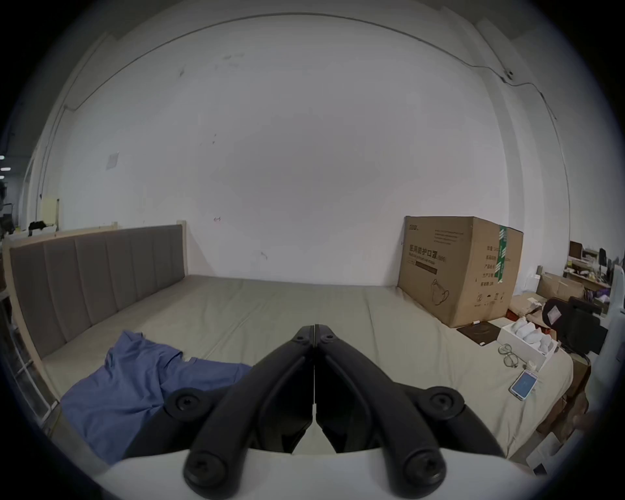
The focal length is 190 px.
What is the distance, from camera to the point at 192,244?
3.684 feet

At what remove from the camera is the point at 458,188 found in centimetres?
112.0

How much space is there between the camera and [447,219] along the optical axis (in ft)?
2.418

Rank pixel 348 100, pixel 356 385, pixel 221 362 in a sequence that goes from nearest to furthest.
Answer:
1. pixel 356 385
2. pixel 221 362
3. pixel 348 100

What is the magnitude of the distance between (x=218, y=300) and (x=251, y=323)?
0.267m

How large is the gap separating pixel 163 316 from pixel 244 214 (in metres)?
0.766

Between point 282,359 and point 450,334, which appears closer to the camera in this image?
point 282,359

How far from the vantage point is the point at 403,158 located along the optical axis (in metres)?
1.094

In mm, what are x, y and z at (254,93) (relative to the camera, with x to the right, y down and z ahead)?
(-423, -1137, 976)

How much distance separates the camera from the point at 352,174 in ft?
3.638

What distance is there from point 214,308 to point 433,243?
44.26 inches

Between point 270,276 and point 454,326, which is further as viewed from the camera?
point 270,276

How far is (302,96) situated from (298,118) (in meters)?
0.204

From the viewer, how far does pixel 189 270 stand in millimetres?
1149

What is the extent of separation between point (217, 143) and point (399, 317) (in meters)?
1.506

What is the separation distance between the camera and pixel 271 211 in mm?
1122

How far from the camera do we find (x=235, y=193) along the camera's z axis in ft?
3.582

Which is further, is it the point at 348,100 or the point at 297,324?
the point at 348,100

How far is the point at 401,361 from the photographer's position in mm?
464

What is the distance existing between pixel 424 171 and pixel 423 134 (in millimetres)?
316

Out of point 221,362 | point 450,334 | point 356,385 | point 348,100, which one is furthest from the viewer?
point 348,100

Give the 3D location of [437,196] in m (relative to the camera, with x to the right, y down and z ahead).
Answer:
(0.917, -0.402, 1.135)

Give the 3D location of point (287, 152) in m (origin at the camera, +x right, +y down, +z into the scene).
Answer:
(-0.161, -0.627, 1.069)
